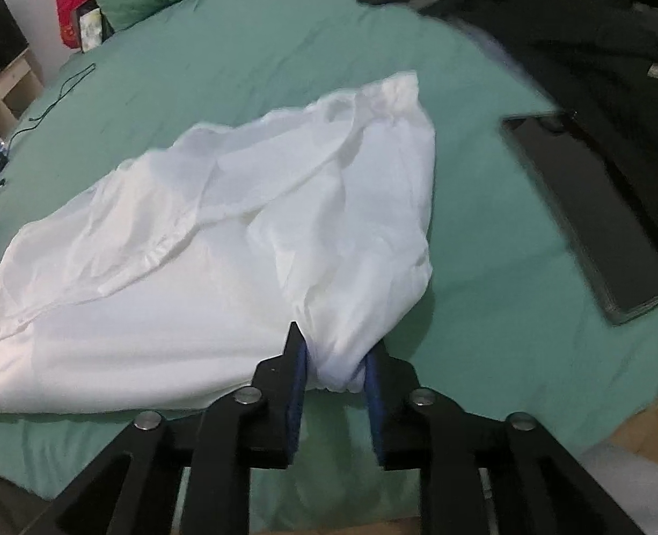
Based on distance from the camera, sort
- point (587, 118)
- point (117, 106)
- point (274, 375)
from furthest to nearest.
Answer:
1. point (117, 106)
2. point (587, 118)
3. point (274, 375)

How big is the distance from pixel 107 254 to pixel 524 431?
0.255m

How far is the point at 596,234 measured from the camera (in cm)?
14.5

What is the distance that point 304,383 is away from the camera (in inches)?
3.82

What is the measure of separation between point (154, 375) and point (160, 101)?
0.352m

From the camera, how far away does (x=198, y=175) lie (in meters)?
0.215

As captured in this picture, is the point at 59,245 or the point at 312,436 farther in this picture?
the point at 59,245

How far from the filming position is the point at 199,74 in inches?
13.79

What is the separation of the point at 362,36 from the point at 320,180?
9.93 inches

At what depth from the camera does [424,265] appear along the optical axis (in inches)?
5.63

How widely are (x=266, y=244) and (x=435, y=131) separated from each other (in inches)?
5.75

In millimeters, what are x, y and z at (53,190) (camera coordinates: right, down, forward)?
(-370, -96, 319)

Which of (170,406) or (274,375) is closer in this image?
(274,375)

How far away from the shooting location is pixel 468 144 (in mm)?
204

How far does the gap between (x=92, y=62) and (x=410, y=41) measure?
1.003m

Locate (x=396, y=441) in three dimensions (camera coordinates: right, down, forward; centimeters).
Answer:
(1.6, 4.1, 6.9)

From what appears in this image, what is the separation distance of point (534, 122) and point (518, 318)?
0.152 m

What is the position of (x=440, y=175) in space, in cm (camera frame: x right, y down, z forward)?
(7.1, -5.8, 19.6)

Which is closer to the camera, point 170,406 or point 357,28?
point 170,406

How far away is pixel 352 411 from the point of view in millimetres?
140

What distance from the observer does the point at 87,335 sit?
0.166 meters

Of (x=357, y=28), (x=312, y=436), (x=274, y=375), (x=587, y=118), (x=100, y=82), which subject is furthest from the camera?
(x=100, y=82)

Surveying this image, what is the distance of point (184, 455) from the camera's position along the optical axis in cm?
6.6
